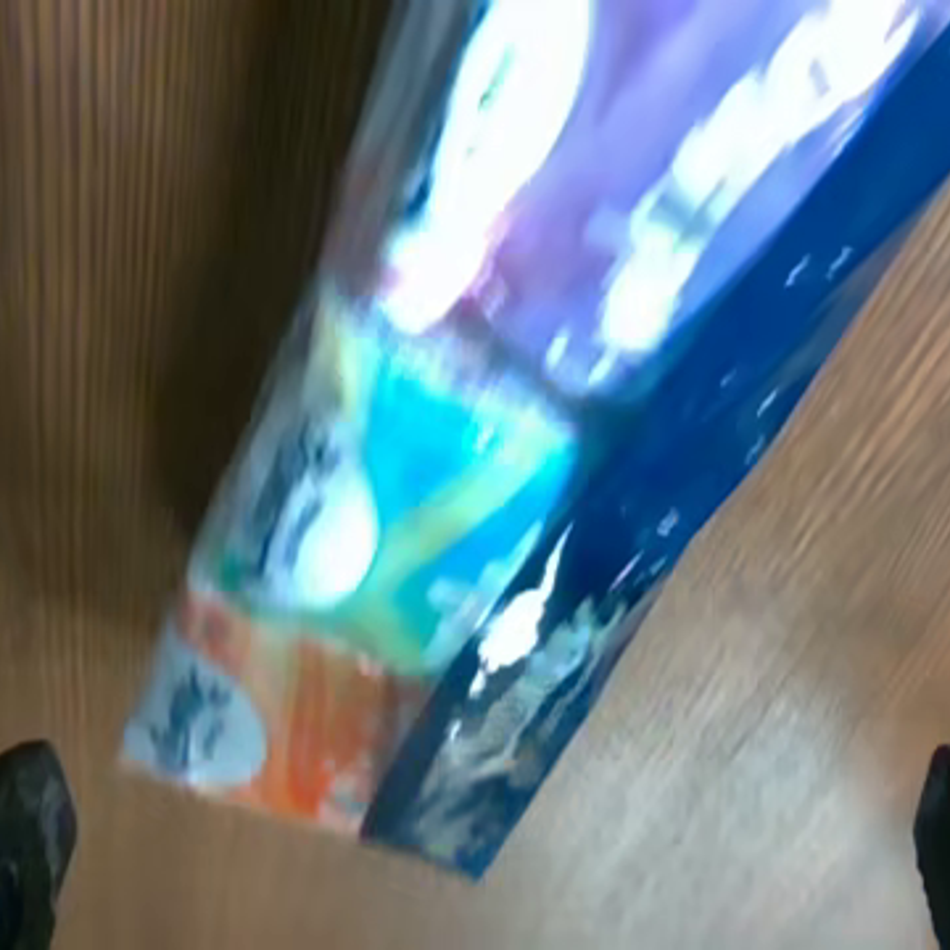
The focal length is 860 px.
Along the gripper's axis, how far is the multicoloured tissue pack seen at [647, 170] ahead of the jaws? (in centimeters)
Around 1.3 cm to go.
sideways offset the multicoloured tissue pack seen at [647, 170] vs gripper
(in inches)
Roughly 0.6 in right.
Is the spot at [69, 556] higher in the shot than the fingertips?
Yes.
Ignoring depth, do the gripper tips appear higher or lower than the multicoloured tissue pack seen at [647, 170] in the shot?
The gripper tips are lower in the shot.
